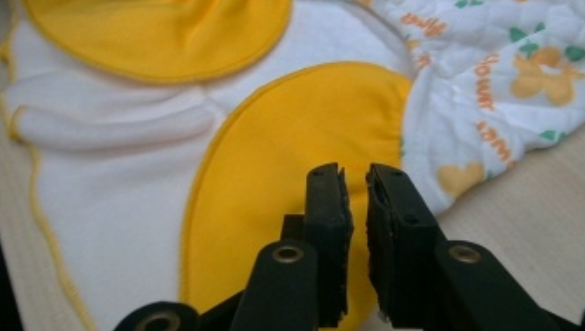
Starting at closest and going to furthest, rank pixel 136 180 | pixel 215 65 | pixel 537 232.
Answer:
pixel 537 232 < pixel 136 180 < pixel 215 65

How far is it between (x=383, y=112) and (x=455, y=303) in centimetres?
10.1

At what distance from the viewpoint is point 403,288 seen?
70 mm

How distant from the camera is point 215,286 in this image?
0.109 m

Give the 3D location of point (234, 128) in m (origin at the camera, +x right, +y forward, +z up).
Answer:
(-0.023, 0.152, 0.015)

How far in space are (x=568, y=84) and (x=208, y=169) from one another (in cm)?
15.3

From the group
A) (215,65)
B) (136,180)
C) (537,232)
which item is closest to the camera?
(537,232)

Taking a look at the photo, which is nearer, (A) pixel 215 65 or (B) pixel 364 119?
(B) pixel 364 119

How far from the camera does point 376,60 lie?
0.559 feet

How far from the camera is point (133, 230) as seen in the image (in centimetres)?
14.4

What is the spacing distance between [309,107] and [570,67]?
0.117m

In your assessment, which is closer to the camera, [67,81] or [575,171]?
[575,171]

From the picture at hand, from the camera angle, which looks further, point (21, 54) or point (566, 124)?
point (21, 54)

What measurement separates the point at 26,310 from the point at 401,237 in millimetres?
133

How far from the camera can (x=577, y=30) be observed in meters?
0.156

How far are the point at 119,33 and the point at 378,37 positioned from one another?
0.404 ft

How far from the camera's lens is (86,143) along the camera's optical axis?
167 mm

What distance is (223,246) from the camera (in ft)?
0.402

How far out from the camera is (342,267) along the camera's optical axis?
0.074 m

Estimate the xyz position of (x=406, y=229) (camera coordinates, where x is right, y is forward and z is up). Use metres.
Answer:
(0.021, 0.068, -0.012)

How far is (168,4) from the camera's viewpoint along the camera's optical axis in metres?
0.195

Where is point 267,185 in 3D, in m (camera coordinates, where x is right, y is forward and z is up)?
(-0.008, 0.131, -0.007)

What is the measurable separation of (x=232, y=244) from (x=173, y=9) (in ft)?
0.431
